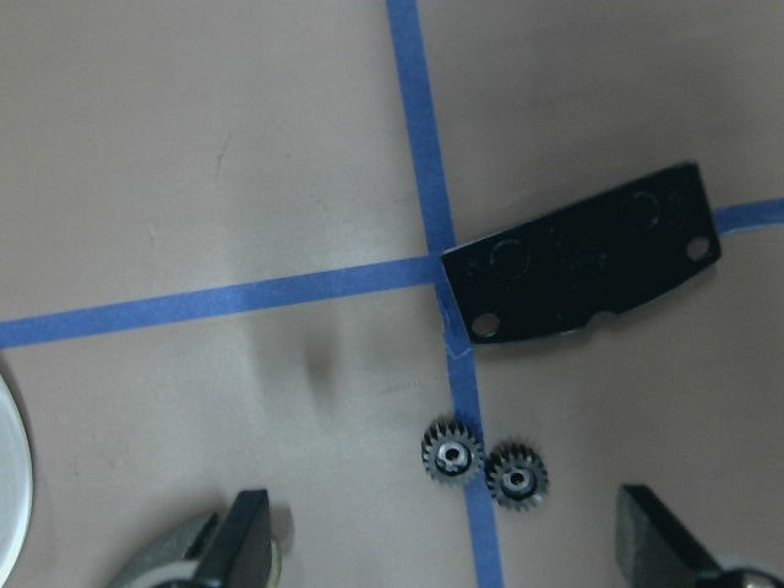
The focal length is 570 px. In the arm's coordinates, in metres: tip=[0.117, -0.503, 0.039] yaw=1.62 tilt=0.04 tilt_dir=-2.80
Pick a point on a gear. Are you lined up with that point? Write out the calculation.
Gear: pixel (453, 453)
Where the gripper would land: (432, 444)
Offset right in the picture ~ 0.008 m
Offset up in the picture ~ -0.003 m
Picture right, in the arm's axes = (cos(yaw), sin(yaw)) = (cos(1.62), sin(1.62)) = (-0.049, 0.999)
Picture up, in the arm's axes = (-sin(yaw), cos(yaw)) = (-0.999, -0.049)
Move = offset right * picture right + offset up * picture up = 0.008 * (-0.049, 0.999) + (-0.003) * (-0.999, -0.049) = (0.003, 0.008) m
Goal = tip + move = (0.117, -0.503) + (0.003, 0.008) = (0.120, -0.495) m
Length of the move = sqrt(0.003**2 + 0.008**2) = 0.009 m
Lined up (within 0.02 m)? 0.009 < 0.02, so yes
